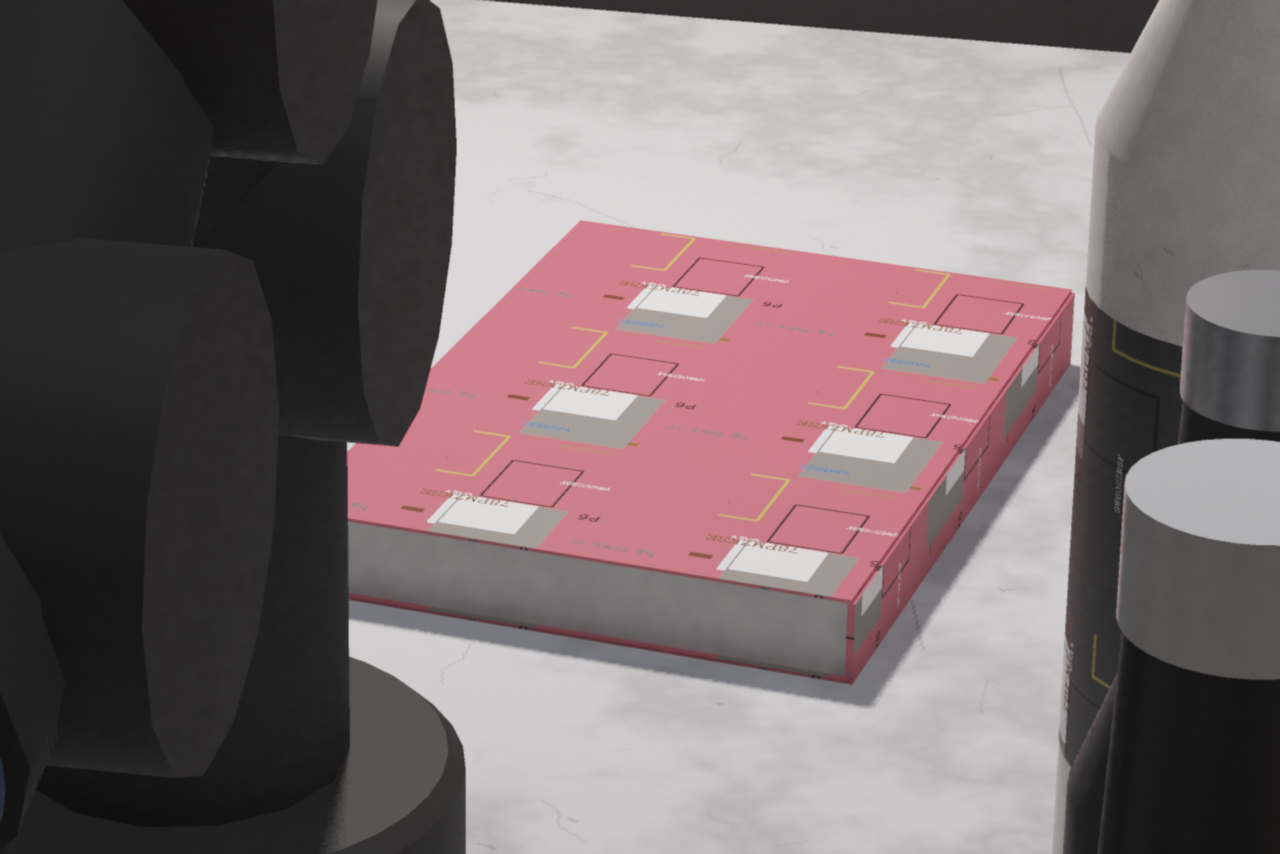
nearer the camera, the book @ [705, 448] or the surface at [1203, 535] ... surface at [1203, 535]
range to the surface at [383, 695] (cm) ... 108
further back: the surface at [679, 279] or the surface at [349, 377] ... surface at [679, 279]
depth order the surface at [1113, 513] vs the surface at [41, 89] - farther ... surface at [1113, 513]
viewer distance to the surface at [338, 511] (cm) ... 102
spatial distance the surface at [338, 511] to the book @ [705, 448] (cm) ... 23
